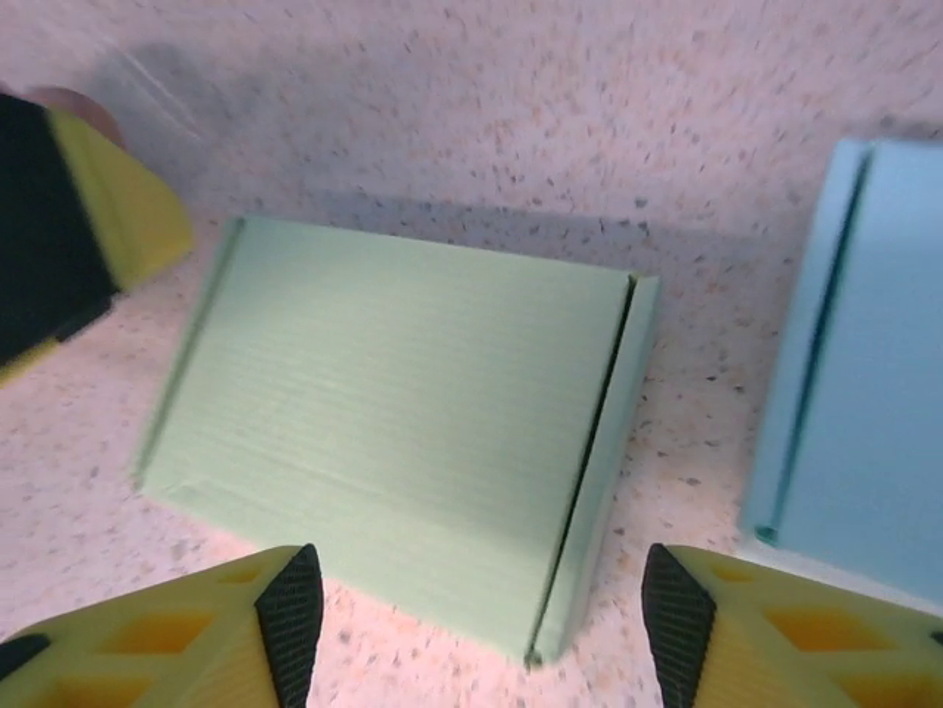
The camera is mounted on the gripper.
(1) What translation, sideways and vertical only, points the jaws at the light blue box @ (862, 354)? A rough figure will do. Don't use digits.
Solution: right: nine centimetres / up: two centimetres
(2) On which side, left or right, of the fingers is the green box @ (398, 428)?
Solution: left
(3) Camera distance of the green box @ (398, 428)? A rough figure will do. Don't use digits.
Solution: sixteen centimetres
